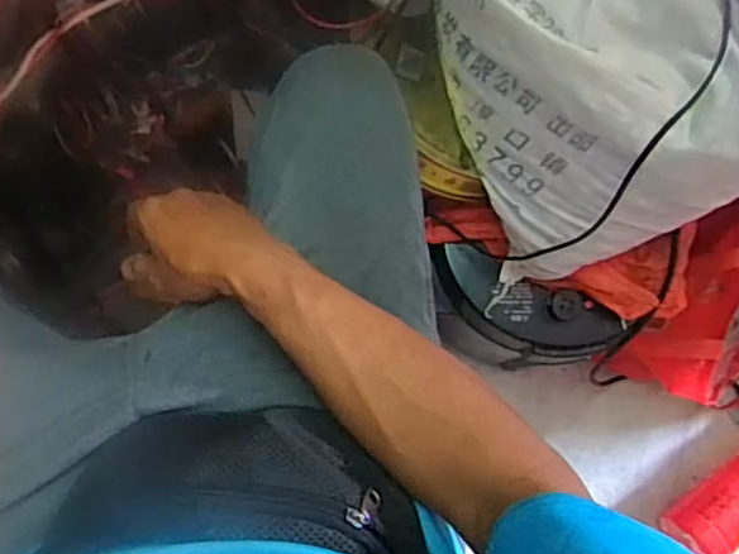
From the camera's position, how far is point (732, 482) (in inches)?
38.63

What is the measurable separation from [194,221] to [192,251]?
25mm

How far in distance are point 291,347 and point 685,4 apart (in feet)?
1.270

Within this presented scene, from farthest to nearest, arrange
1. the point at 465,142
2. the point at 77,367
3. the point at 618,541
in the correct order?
1. the point at 465,142
2. the point at 77,367
3. the point at 618,541

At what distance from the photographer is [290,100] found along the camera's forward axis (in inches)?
24.59

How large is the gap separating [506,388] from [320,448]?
0.625 m

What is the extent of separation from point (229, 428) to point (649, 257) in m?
0.520

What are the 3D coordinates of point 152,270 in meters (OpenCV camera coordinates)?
(-0.166, -0.005, 0.570)

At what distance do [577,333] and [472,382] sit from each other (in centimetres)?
38.4

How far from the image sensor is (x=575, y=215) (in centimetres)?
70.2

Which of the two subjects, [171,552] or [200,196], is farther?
[200,196]

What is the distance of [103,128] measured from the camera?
76.1 centimetres

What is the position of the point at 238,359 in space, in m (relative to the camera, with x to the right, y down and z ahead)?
(-0.094, 0.060, 0.537)

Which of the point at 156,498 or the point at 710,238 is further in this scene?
the point at 710,238

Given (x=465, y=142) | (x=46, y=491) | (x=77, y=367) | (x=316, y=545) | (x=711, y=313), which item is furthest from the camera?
(x=711, y=313)

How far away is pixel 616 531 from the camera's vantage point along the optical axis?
1.271 ft

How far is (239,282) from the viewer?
1.703 ft

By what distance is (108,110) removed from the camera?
2.472ft

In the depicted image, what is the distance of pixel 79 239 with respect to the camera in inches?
39.48

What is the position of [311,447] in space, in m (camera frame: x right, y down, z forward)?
(-0.036, 0.106, 0.461)

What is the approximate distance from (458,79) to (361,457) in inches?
14.14

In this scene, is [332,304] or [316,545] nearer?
[316,545]

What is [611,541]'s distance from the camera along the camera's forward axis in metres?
0.373
